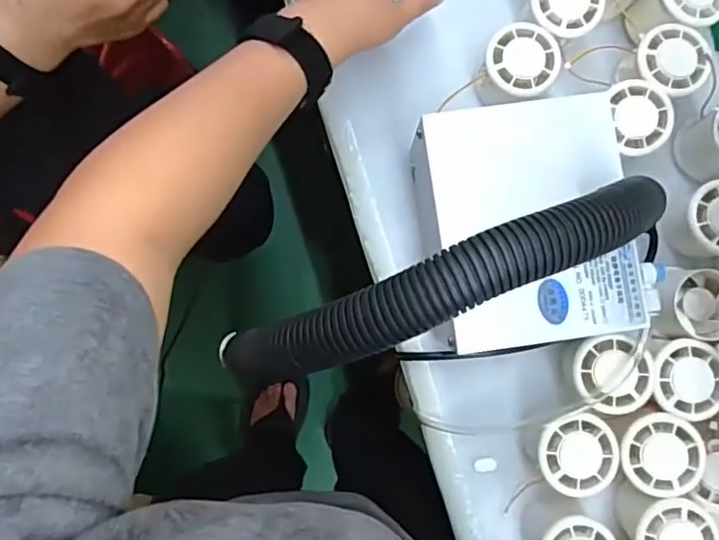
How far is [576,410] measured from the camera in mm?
426

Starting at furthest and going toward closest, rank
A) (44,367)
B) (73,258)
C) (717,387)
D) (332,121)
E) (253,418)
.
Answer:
(253,418) → (332,121) → (717,387) → (73,258) → (44,367)

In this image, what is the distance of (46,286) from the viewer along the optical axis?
22.6 centimetres

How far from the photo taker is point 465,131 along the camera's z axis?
0.384 metres

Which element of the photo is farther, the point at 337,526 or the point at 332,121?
the point at 332,121

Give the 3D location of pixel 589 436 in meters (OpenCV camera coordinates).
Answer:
(0.162, 0.116, 0.428)

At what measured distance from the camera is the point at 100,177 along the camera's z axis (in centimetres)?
28.2

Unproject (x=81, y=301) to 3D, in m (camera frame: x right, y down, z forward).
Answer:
(-0.101, 0.011, 0.225)

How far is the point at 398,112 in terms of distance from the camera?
0.484 metres

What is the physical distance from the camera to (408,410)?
0.494 metres

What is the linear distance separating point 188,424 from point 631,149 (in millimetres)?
979

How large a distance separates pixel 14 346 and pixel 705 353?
0.429 m

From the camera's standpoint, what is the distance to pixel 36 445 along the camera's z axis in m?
0.182

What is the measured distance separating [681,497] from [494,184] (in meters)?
0.259

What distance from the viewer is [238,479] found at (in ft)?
3.937

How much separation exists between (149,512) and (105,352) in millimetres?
56

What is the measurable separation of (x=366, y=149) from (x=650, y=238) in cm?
24.0

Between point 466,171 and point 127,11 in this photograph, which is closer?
point 466,171

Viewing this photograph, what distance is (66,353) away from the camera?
0.208m

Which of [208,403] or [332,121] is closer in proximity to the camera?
[332,121]

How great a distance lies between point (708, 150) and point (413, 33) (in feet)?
0.836

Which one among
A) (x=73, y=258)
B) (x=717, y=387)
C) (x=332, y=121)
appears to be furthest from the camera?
(x=332, y=121)

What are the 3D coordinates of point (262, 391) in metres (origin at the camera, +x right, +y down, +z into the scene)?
(-0.185, 0.232, 1.194)
